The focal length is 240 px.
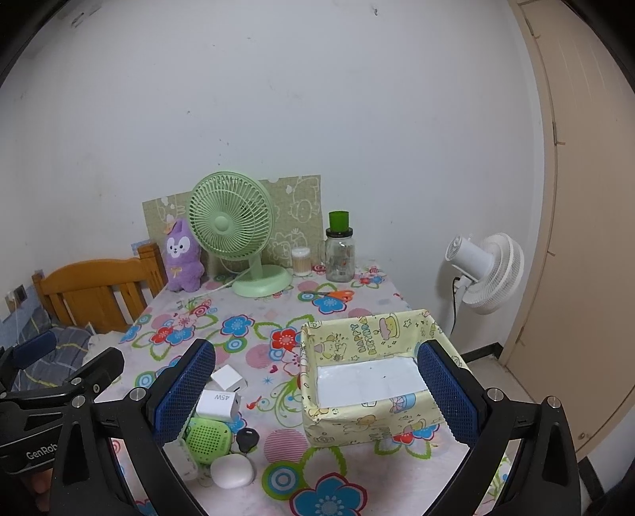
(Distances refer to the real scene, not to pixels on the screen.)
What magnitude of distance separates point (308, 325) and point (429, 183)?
656 millimetres

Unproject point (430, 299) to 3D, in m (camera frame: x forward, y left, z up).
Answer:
(0.903, -0.459, -0.112)

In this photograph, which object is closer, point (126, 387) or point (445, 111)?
point (126, 387)

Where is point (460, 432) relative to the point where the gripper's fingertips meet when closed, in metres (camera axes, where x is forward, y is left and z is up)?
(-0.070, -0.048, -0.018)

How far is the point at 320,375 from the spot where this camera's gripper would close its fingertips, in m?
0.26

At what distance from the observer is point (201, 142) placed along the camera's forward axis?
23.47 inches

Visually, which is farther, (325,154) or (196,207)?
(325,154)

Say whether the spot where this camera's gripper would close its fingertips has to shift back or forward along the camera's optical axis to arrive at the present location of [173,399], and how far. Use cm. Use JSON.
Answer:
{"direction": "back", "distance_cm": 6.4}

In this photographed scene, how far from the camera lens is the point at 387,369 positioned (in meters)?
0.36

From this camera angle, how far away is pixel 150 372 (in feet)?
1.20

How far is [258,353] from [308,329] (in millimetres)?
146

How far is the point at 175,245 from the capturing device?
2.089 ft

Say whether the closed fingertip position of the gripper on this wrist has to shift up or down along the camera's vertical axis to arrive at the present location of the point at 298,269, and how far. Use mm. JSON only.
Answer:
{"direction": "up", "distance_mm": 44}

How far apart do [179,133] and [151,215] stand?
0.28m

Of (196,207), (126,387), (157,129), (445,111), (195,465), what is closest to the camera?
(195,465)

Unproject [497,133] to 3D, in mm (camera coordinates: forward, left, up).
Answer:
(641, -711, 542)

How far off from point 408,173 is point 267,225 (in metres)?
0.49

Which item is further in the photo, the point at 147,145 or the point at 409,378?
the point at 147,145

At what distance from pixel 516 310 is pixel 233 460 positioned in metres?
1.45

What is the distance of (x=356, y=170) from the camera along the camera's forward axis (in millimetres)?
683

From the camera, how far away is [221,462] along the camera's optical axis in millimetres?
212

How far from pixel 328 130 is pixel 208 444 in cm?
77.0

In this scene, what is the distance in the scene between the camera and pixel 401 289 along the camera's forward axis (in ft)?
2.84

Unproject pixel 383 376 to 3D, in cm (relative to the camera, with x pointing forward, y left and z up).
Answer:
(34.4, -10.4, -16.2)

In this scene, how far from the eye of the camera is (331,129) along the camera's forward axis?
0.63 metres

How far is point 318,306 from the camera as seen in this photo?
55.9cm

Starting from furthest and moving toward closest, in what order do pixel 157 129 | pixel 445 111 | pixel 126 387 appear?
pixel 445 111
pixel 157 129
pixel 126 387
